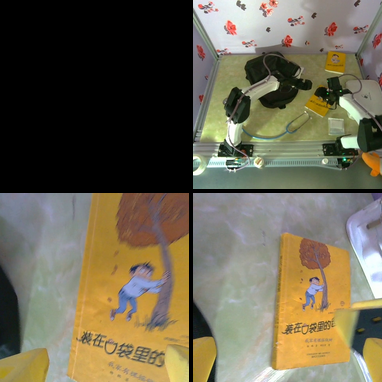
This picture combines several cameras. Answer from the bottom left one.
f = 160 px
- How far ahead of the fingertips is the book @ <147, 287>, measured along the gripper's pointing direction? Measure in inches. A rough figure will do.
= 2
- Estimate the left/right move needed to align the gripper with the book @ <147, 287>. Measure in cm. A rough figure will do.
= right: 4
